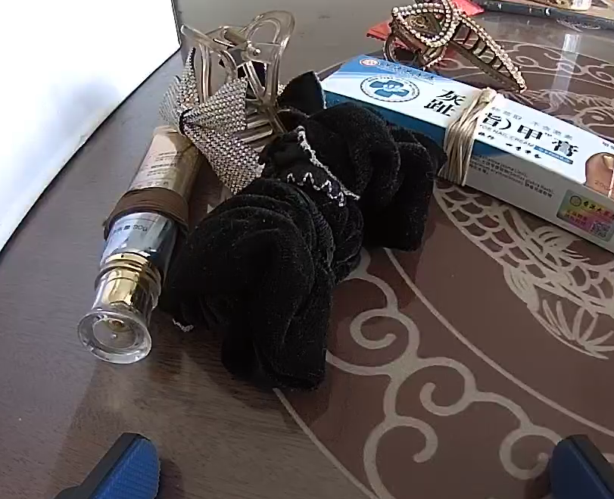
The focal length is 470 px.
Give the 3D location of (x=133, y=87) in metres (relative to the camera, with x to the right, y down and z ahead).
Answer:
(-0.103, -0.098, 0.252)

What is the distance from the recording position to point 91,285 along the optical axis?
15.5cm

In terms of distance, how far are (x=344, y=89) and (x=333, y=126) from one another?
0.055 meters

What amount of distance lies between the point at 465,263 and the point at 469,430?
58 millimetres

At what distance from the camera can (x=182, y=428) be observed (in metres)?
0.116

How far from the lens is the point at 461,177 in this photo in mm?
168

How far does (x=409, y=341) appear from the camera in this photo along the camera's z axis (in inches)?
5.08

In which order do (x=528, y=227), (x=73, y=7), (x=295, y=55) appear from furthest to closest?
(x=295, y=55) → (x=73, y=7) → (x=528, y=227)

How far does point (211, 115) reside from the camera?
16.8 cm

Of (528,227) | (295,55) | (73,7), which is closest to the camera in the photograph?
(528,227)

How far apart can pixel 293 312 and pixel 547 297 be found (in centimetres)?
8.4

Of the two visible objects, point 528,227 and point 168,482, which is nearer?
point 168,482

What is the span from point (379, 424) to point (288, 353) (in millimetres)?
30

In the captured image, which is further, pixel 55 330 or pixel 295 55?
pixel 295 55

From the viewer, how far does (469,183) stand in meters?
0.169

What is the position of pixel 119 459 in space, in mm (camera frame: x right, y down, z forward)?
(-43, 45, 90)

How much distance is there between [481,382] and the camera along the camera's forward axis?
0.388 feet

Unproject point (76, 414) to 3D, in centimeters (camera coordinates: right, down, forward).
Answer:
(-7.0, 4.7, 12.1)

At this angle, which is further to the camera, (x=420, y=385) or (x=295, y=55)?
(x=295, y=55)

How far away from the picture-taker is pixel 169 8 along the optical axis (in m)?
0.269

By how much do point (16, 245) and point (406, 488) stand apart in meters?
0.179

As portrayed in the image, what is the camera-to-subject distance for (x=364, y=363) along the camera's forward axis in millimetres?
126

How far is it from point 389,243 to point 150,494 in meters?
0.102
